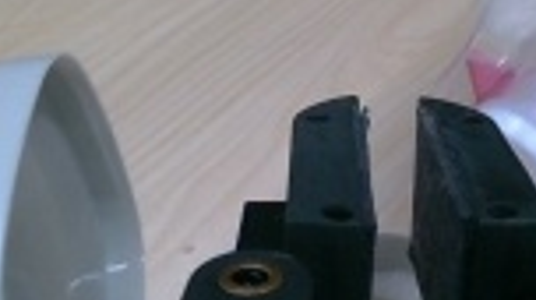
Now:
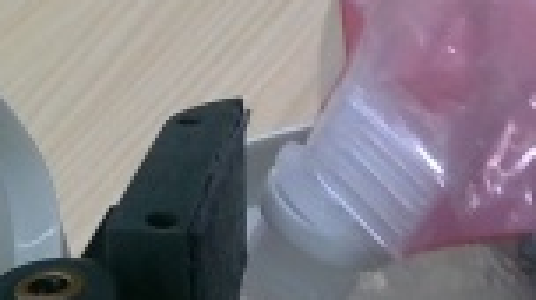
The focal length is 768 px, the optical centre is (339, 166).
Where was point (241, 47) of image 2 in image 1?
[184, 136]
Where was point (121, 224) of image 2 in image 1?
on the gripper
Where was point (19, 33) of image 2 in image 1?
out of view
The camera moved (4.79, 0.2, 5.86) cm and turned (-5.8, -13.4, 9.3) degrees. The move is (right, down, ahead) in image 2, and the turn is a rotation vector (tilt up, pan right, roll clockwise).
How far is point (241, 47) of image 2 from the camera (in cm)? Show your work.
Same point in image 1: (184, 136)
Lens distortion: small
With the camera's turn undone = (184, 136) rotated by (5.8, 13.4, -9.3) degrees = (356, 70)
Shift in x = 356 - 241 = 115 px
Pixels from centre = 356 - 339 = 17 px
Depth = (focal length * move right - pixels from centre * move ahead) / shift = (768 * 4.79 - 17 * 5.86) / 115 = (3678.72 - 99.62) / 115 = 3579.1 / 115 = 31.1 cm
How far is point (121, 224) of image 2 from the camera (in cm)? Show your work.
Same point in image 1: it moves with the camera, so can't triangulate
Estimated depth: about 8.1 cm
